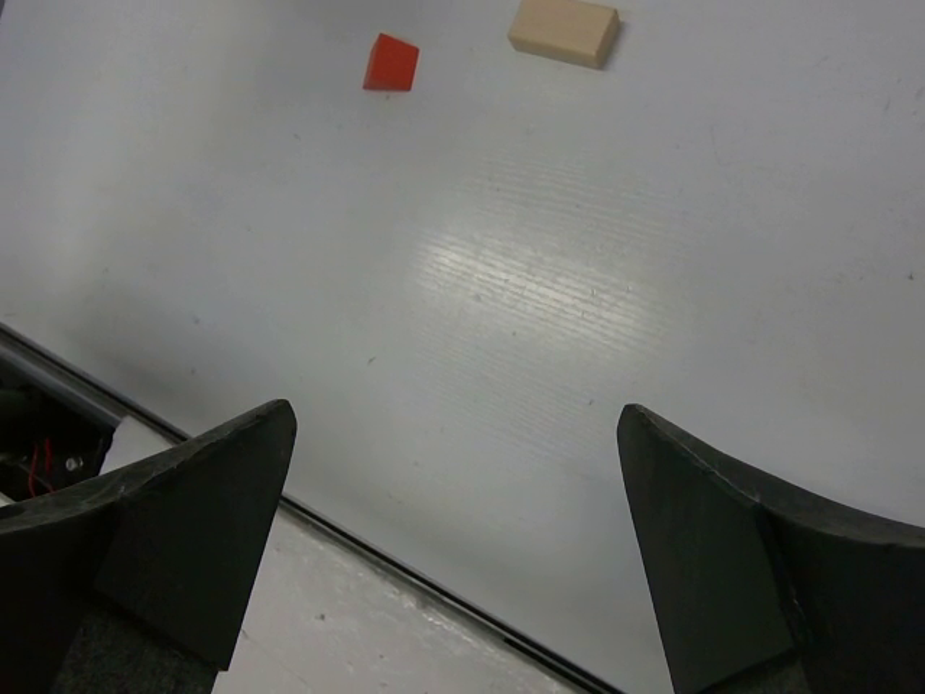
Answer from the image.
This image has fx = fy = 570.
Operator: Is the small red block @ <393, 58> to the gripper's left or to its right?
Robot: left
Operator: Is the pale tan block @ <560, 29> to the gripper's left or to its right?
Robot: right
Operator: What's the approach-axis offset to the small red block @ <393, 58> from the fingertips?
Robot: 30.2 centimeters
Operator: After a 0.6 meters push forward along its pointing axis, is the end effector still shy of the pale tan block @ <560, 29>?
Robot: no
